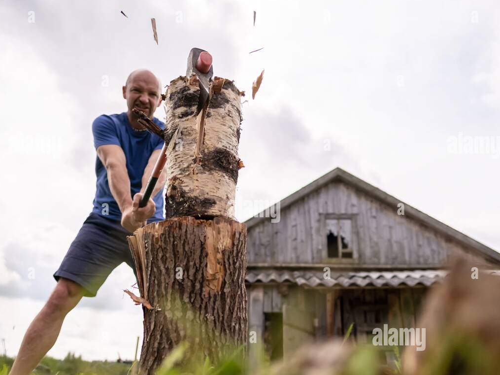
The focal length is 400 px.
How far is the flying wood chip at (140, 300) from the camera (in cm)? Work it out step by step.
Opposite edges: (124, 292), (153, 308)
True size ≈ 18.8 cm
Size in the image = sqrt((153 - 124)^2 + (308 - 292)^2) = 33 px
Distance = focal length * true size / size in the image = 400 * 18.8 / 33 = 227.9 cm
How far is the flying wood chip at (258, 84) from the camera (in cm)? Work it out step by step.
Opposite edges: (263, 70), (252, 99)
True size ≈ 23.4 cm
Size in the image = sqrt((263 - 252)^2 + (99 - 70)^2) = 31 px
Distance = focal length * true size / size in the image = 400 * 23.4 / 31 = 301.9 cm
